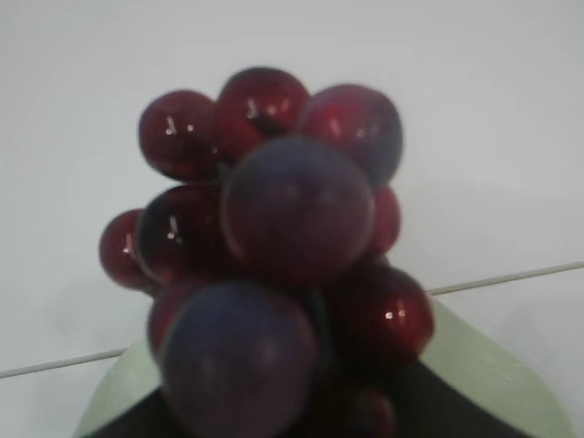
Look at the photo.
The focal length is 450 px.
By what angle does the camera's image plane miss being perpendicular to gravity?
39 deg.
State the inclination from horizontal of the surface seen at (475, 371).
4 deg.
